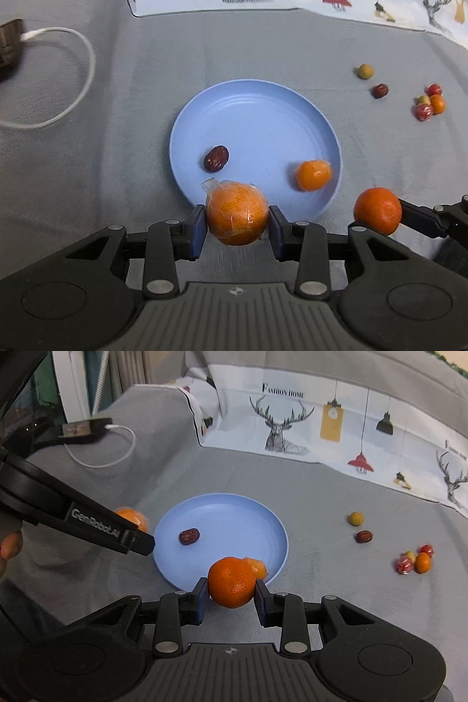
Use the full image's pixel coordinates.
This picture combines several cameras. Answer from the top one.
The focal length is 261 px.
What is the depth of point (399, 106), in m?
0.384
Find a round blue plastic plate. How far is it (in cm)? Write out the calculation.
Pixel: (257, 110)
Opposite edges: (171, 133), (342, 161)
Size in the image = sqrt((342 - 171)^2 + (161 - 133)^2) = 173 px
Physical size ≈ 20.1 cm
Distance from the camera = focal length * physical size / size in the image = 261 * 20.1 / 173 = 30.3 cm
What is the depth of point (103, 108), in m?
0.294
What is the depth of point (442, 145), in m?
0.354
